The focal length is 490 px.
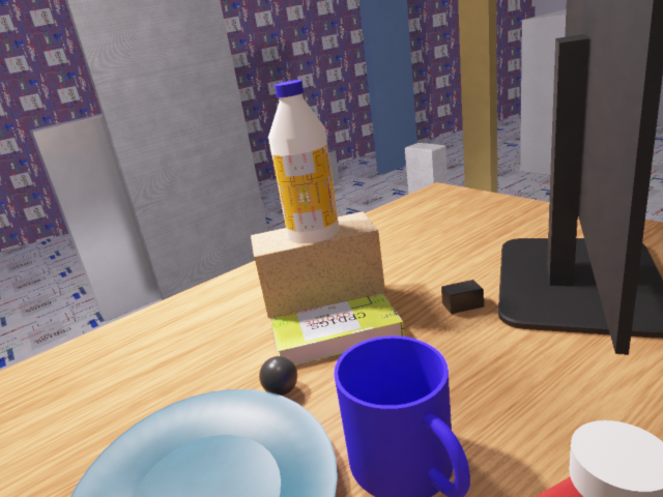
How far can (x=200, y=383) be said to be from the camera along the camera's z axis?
0.536 metres

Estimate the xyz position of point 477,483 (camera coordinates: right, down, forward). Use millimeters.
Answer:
(110, 179, 386)

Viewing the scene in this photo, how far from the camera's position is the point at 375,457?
36.3cm

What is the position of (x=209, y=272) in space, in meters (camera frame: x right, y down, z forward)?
(-0.575, 0.114, 2.276)

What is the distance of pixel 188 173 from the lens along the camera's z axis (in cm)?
209.1

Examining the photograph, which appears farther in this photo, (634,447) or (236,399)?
(236,399)

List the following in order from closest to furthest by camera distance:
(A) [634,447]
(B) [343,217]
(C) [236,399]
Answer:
(A) [634,447] < (C) [236,399] < (B) [343,217]

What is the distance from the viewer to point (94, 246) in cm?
206.5

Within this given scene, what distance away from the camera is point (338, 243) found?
57.6 centimetres

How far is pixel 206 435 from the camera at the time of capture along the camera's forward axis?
45.7 cm

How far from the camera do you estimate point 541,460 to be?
0.399 metres

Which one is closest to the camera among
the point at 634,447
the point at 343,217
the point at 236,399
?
the point at 634,447

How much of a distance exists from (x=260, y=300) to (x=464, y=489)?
0.412 meters

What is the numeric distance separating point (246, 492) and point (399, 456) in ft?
0.438

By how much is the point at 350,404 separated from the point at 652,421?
0.836ft

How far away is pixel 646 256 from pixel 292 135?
46.2cm

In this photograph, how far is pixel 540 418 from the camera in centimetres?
43.7

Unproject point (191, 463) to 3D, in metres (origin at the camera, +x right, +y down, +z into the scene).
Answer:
(-0.125, 0.191, 0.429)

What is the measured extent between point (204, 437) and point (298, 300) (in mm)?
197

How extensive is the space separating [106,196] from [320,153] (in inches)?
70.39

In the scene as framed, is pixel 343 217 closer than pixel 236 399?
No

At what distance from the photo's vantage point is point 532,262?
26.17 inches
